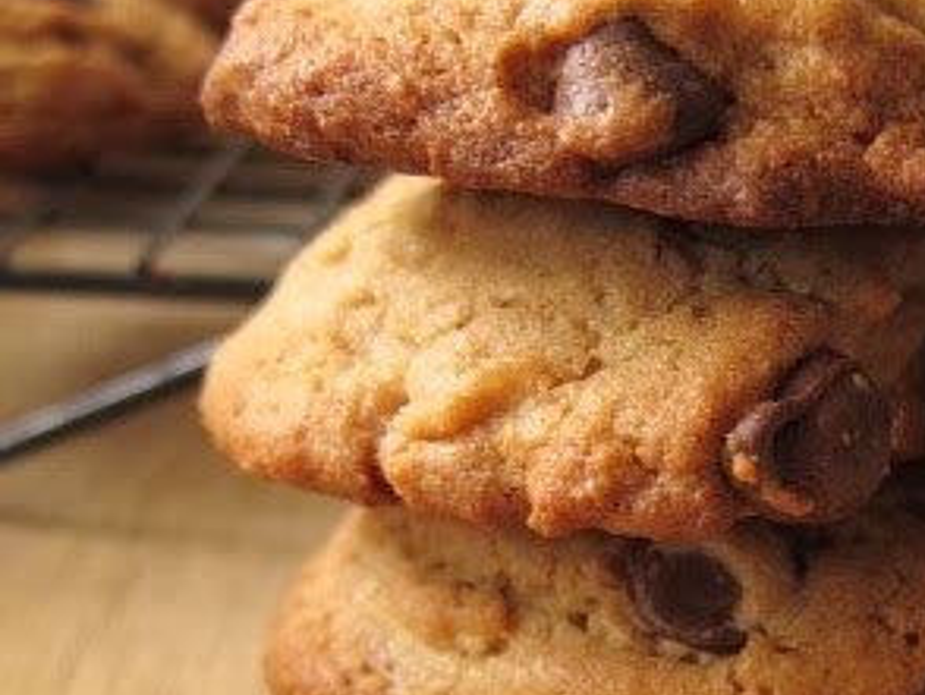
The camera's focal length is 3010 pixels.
[INFO] the chocolate chip cookie located at (715, 23) observed depth: 19.1 centimeters
[INFO] the chocolate chip located at (633, 95) physical width: 1.1 centimeters
[INFO] depth of the chocolate chip located at (633, 95): 18.6 centimeters
[INFO] the baked cookie dough located at (684, 369) range from camera: 19.6 centimeters
